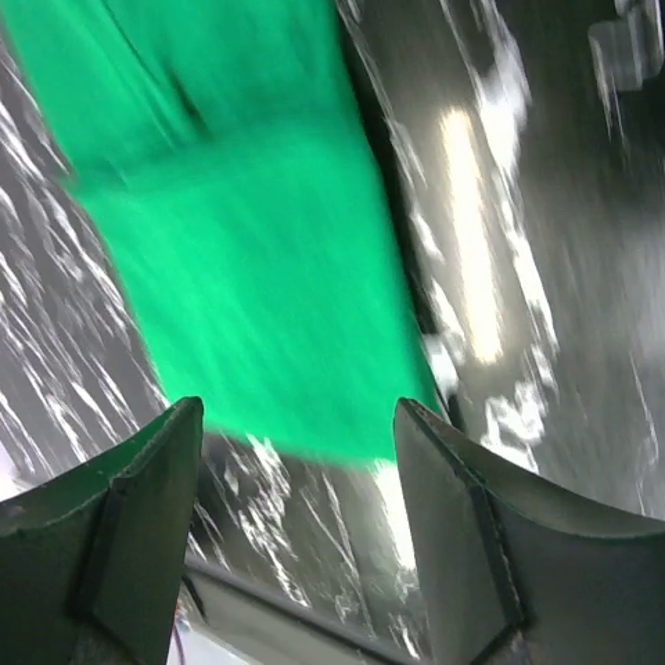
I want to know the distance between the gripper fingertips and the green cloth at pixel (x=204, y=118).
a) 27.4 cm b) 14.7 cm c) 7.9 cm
b
